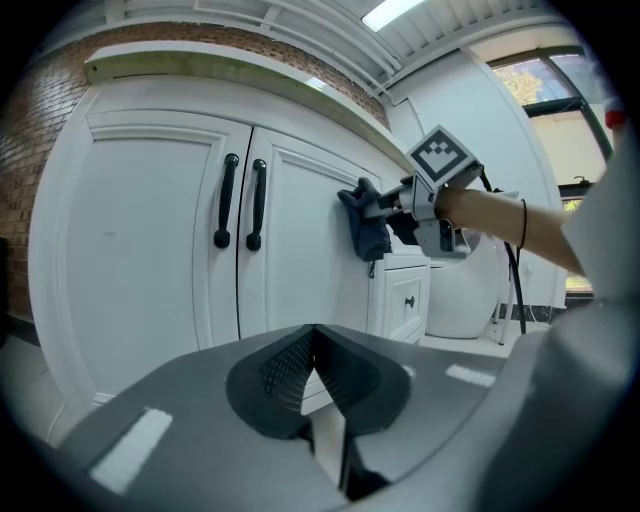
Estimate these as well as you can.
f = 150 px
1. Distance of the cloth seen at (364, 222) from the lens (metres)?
0.261 m
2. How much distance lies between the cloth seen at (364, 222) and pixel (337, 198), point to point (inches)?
2.5 in
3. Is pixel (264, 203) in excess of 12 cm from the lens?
yes
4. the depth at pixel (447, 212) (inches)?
6.2 in
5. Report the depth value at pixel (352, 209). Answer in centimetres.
24.9 cm
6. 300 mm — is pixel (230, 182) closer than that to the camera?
yes
